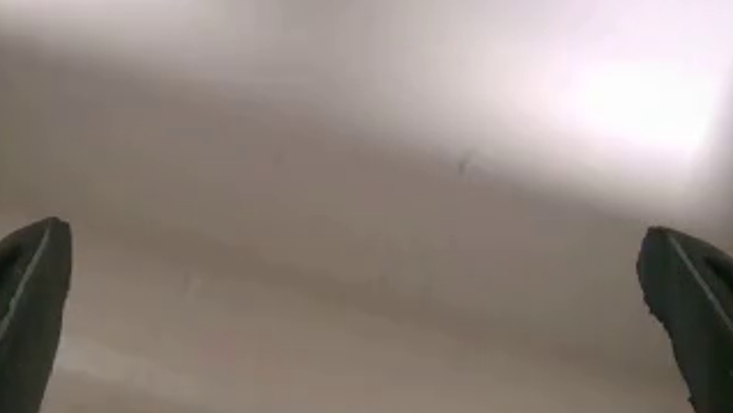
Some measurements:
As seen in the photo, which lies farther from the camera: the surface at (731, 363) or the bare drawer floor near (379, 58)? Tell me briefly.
The bare drawer floor near (379, 58), I'd say.
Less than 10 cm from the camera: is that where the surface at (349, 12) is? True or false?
False
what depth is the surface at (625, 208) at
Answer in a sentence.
It's roughly 32.1 cm from the lens.
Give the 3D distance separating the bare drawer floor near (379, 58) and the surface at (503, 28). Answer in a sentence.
The distance is about 5.0 cm.
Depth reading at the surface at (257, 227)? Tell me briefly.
Around 32.0 cm.
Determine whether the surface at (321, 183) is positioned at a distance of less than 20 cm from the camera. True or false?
False
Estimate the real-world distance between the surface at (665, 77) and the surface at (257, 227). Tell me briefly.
About 17.5 cm apart.
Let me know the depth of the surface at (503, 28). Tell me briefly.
Roughly 30.5 cm.
